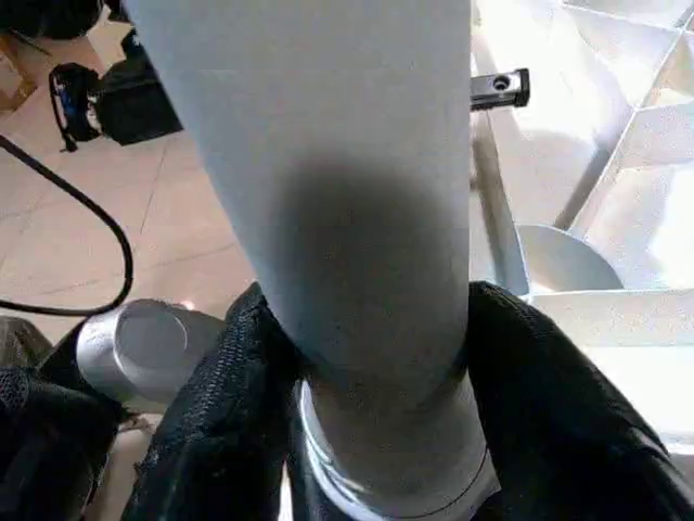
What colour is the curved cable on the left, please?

Black

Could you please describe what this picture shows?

A pale grey cylinder sits between two dark gripper fingers, with a tiled floor and a cable on the left and a white compartmented structure on the right.

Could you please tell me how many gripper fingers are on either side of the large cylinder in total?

There are two gripper fingers.

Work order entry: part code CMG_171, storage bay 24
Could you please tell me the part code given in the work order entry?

CMG_171

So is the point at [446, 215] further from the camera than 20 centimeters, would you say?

No

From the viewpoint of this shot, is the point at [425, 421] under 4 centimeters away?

No

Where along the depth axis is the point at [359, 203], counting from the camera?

6.1 centimeters

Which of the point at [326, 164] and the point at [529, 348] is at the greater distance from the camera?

The point at [529, 348]

